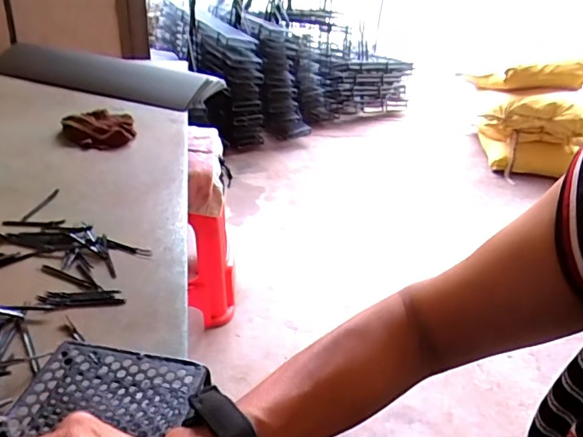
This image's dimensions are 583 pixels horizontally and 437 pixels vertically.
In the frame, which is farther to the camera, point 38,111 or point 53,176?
point 38,111

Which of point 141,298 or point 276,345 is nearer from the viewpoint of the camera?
point 141,298

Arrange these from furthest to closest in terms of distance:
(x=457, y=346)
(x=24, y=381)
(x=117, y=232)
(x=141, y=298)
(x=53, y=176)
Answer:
(x=53, y=176) > (x=117, y=232) > (x=141, y=298) > (x=24, y=381) > (x=457, y=346)

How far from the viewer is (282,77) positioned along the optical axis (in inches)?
79.24

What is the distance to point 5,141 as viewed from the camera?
0.969 m

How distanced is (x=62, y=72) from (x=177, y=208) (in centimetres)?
70.5

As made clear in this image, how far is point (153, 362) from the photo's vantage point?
451mm

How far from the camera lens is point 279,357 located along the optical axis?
1275mm

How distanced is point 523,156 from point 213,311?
5.278 ft

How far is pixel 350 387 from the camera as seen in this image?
351 millimetres

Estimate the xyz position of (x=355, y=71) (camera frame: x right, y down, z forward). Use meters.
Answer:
(0.318, -0.728, 2.433)

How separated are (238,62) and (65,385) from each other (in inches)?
61.74

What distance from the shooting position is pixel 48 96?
1.122 m

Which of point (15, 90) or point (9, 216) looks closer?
point (9, 216)

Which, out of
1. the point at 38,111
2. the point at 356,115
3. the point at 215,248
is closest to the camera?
the point at 38,111

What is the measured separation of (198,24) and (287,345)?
125.8 cm

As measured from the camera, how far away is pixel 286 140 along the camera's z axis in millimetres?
2158

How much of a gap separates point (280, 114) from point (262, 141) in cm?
13.9

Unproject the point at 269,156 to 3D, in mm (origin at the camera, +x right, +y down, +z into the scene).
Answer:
(-94, -266, 2086)

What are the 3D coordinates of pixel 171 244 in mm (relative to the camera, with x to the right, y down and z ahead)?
(-181, 40, 741)

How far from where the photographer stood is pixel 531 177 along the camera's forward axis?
2.197m

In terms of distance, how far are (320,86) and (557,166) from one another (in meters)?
1.117

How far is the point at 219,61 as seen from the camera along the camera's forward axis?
6.062 ft
